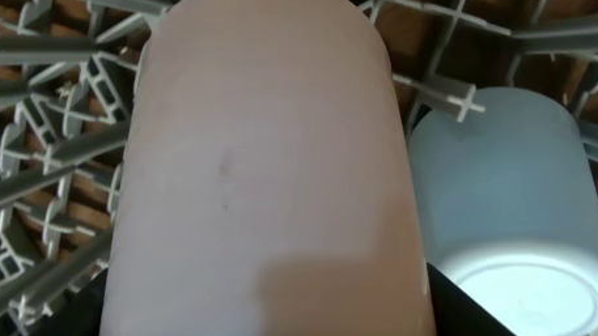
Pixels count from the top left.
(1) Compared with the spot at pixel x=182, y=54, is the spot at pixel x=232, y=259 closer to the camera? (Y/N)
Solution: Y
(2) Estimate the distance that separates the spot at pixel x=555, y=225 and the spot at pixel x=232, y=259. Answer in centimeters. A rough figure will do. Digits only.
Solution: 12
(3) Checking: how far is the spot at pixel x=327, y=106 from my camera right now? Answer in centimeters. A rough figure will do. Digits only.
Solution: 8
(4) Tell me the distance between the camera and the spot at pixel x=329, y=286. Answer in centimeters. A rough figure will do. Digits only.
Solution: 7
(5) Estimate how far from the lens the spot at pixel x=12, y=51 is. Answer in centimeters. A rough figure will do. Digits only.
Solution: 17
